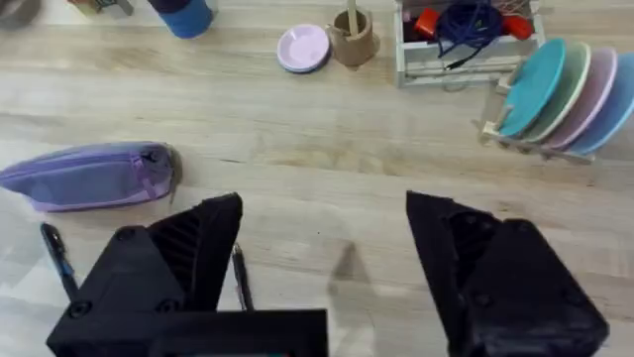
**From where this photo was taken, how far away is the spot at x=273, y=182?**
Roughly 494 millimeters from the viewpoint.

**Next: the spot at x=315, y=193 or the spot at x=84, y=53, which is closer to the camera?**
Should be the spot at x=315, y=193.

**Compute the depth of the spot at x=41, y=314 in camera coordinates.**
I'd estimate 485 millimeters.

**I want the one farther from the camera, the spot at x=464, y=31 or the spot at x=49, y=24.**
The spot at x=49, y=24 lies farther out.

